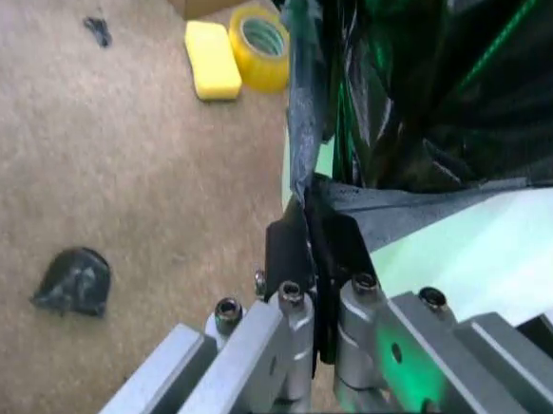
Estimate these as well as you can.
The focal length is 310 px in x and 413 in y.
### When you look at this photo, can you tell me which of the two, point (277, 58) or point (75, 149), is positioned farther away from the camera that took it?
Point (277, 58).

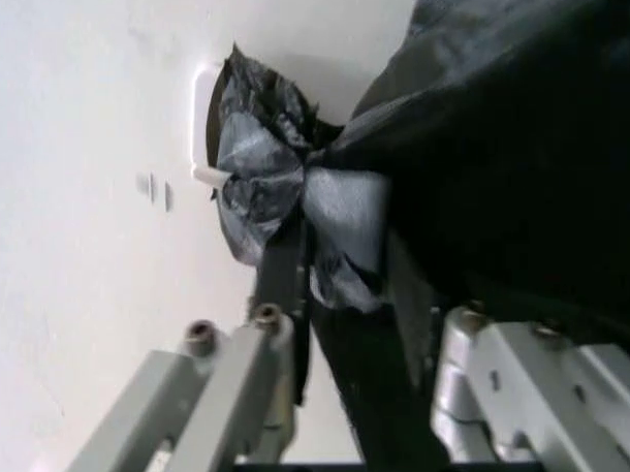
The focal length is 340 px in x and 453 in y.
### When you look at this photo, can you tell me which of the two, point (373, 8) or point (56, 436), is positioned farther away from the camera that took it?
Point (56, 436).

